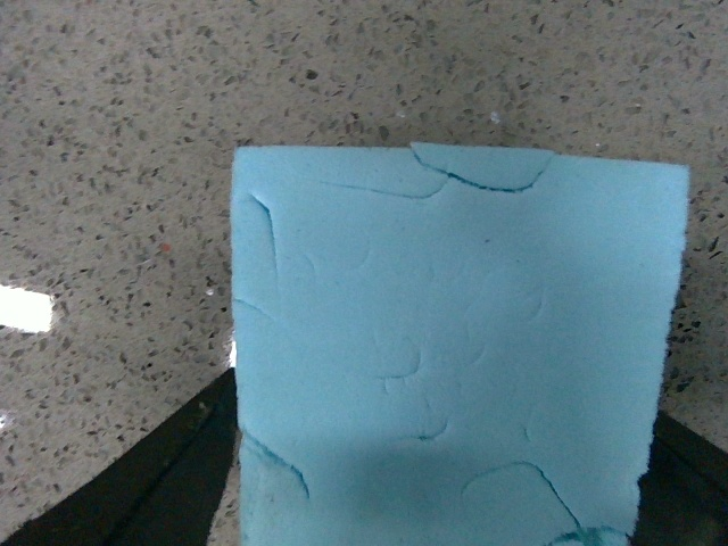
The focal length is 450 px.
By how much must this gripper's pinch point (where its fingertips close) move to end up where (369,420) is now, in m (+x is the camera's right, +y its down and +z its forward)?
(-0.007, -0.002, -0.034)

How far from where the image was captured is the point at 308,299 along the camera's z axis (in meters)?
0.07

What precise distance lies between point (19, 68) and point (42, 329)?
0.07 meters

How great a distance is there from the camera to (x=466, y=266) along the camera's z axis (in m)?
0.06

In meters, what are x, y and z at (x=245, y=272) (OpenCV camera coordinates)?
(-0.017, -0.001, 0.066)

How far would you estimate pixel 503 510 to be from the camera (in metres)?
0.07

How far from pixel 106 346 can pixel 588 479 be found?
0.413 ft

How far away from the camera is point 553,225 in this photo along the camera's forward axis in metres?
0.06

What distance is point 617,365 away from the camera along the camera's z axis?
64 mm

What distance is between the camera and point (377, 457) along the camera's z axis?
0.219 ft

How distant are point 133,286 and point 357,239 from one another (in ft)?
0.30

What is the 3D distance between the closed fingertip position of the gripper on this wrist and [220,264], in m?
0.06

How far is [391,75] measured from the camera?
118 mm

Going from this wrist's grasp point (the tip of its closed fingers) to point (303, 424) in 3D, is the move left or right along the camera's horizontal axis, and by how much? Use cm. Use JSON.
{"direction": "left", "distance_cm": 1.7}

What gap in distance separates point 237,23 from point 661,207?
0.367 ft

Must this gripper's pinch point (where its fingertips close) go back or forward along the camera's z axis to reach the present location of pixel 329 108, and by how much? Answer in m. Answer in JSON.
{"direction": "forward", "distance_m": 0.019}

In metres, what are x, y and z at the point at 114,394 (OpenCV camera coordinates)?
(-0.073, 0.034, 0.131)

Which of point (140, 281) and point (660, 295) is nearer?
point (660, 295)

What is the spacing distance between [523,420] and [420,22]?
101mm

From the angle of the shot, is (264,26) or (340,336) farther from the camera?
(264,26)

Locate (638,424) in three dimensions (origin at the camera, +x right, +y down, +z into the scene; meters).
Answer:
(0.039, 0.021, 0.065)

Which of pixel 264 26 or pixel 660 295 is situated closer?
pixel 660 295

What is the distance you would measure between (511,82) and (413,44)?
0.088 ft

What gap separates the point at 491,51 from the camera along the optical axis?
11.5 centimetres

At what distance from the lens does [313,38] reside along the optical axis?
119mm
